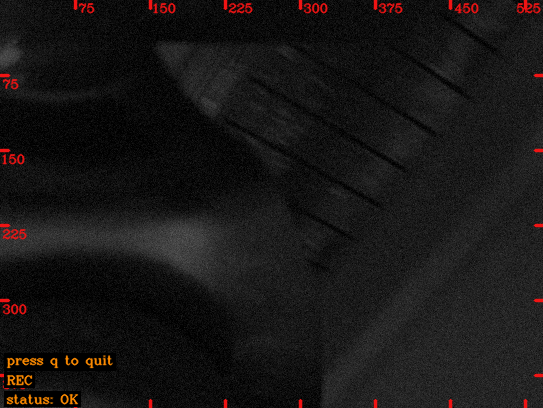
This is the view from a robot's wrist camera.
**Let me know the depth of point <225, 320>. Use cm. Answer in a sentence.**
Looking through the camera, point <225, 320> is about 8.1 centimetres away.

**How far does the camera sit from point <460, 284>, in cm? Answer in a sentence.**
Point <460, 284> sits 18.8 centimetres from the camera.

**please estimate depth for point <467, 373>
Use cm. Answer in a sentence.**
The range from the camera to point <467, 373> is 20.2 centimetres.

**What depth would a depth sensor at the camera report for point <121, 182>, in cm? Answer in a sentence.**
Point <121, 182> lies at roughly 7.5 centimetres from the camera.

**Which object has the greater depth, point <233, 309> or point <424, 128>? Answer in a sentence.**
Of point <233, 309> and point <424, 128>, the one farther from the camera is point <424, 128>.

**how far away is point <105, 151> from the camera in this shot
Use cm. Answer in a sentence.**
The distance between the lens and point <105, 151> is 7.5 centimetres.

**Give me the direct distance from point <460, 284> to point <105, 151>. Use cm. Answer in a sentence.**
distance from point <460, 284> to point <105, 151> is roughly 13.1 centimetres

